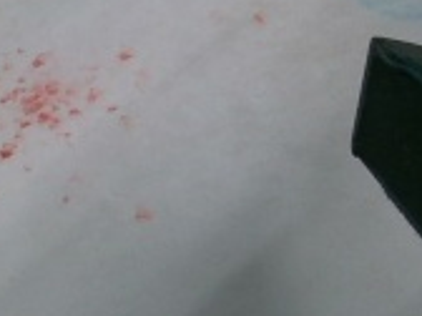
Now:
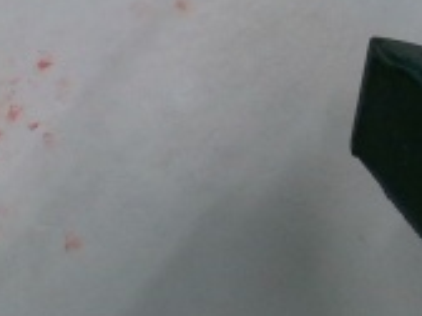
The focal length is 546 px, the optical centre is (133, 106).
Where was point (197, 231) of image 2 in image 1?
[263, 215]
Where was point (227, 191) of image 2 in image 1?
[293, 183]
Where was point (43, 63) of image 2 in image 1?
[124, 55]
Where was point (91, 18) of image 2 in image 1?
[173, 21]
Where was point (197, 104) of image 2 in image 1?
[269, 105]
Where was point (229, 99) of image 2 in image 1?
[300, 103]
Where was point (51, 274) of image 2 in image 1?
[121, 240]
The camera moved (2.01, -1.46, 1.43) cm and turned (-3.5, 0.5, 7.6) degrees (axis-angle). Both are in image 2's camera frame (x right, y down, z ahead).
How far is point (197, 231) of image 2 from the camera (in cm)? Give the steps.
Same point in image 1: (263, 215)
Lens distortion: small
Without the rotation = (263, 215) rotated by (3.5, -0.5, -7.6) degrees = (268, 163)
Shift in x = 268 − 197 = 71 px
Pixels from centre = 268 − 133 = 135 px
Depth = (focal length × move right − pixels from centre × move ahead) / shift = (546 × 2.01 − 135 × 1.43) / 71 = (1097.46 − 193.05) / 71 = 904.41 / 71 = 12.7 cm
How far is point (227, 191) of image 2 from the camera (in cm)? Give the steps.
Same point in image 1: (293, 183)
Lens distortion: small
Without the rotation = (293, 183) rotated by (3.5, -0.5, -7.6) degrees = (293, 128)
Shift in x = 293 − 227 = 66 px
Pixels from centre = 293 − 133 = 160 px
Depth = (focal length × move right − pixels from centre × move ahead) / shift = (546 × 2.01 − 160 × 1.43) / 66 = (1097.46 − 228.8) / 66 = 868.66 / 66 = 13.2 cm
